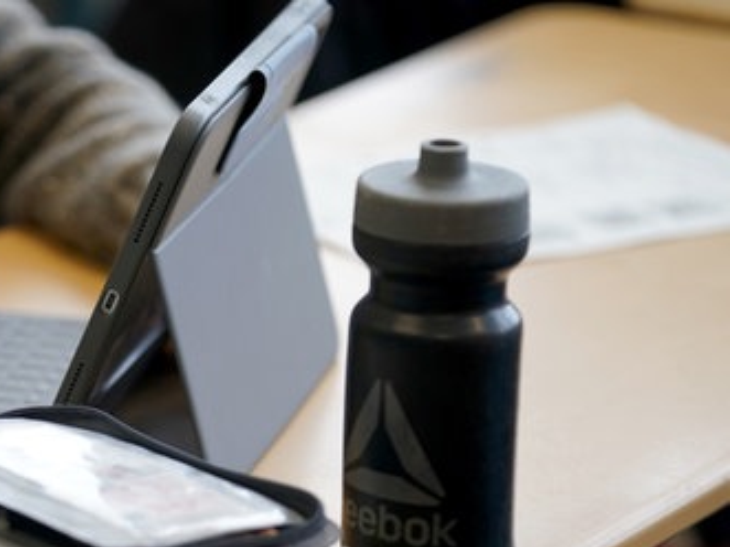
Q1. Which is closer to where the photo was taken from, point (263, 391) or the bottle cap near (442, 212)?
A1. The bottle cap near (442, 212).

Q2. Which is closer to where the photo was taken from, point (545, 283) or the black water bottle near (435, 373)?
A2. The black water bottle near (435, 373).

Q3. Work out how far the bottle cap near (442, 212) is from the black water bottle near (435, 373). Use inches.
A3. Roughly 2.7 in.

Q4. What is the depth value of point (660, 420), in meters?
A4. Roughly 1.459 m.

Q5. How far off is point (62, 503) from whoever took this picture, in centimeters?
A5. Roughly 117.1 cm.

